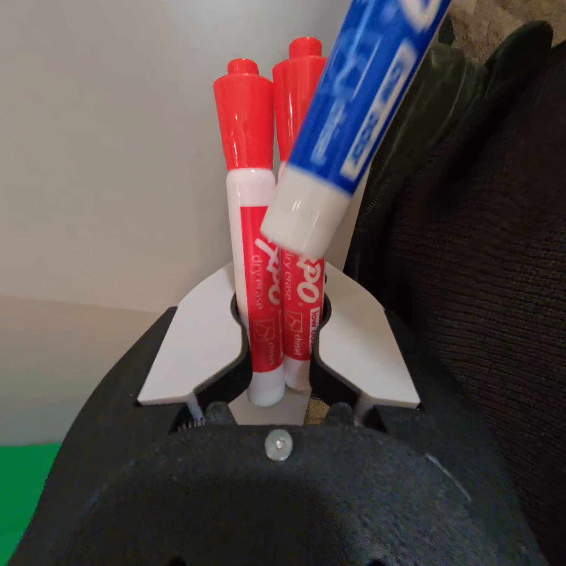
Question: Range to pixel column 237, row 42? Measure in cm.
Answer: 12.8 cm

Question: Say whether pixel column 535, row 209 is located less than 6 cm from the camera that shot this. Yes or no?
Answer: no

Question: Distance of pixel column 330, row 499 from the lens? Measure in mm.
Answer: 43 mm

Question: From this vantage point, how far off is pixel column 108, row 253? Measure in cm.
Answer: 13.2 cm

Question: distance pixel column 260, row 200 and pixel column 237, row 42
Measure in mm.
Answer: 116 mm

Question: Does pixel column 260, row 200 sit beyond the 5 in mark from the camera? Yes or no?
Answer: no

